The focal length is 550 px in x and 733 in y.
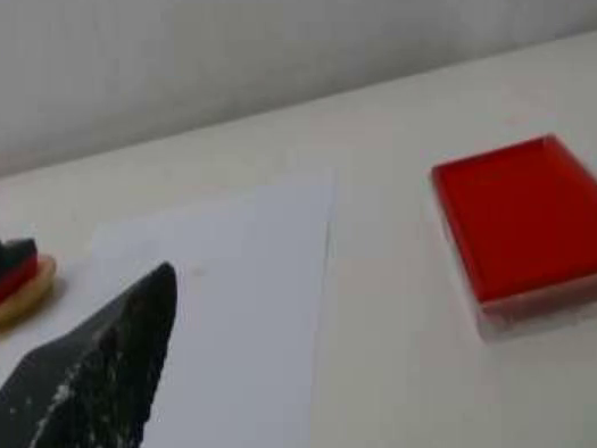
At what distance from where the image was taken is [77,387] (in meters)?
0.089

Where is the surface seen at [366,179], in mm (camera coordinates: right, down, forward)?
(56, -28, 446)

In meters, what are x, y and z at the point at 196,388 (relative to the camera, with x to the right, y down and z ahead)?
(-0.052, 0.064, 0.302)

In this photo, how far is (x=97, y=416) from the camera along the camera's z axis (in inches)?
3.69

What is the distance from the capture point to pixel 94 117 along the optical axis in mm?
700

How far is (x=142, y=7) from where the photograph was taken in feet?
2.139

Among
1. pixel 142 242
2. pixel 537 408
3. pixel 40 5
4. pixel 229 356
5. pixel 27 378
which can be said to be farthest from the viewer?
pixel 40 5

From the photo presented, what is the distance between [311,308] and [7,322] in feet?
0.721

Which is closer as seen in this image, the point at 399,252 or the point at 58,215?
the point at 399,252

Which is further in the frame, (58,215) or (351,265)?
(58,215)

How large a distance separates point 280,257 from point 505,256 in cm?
15.3

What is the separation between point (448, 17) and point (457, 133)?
0.194 m

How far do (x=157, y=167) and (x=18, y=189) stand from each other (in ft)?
0.541

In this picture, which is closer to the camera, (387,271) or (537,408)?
(537,408)

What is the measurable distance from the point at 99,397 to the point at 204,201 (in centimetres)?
40.0

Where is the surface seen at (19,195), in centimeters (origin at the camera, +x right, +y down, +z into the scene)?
(-29.1, -2.5, 62.0)

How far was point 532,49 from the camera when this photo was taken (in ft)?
1.926

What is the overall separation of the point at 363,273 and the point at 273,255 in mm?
74

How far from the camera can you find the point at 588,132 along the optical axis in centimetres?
40.8

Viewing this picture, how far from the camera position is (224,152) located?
572 millimetres

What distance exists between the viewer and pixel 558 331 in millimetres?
258

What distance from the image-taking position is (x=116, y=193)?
55.7 cm

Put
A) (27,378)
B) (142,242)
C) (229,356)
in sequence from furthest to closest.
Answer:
(142,242)
(229,356)
(27,378)
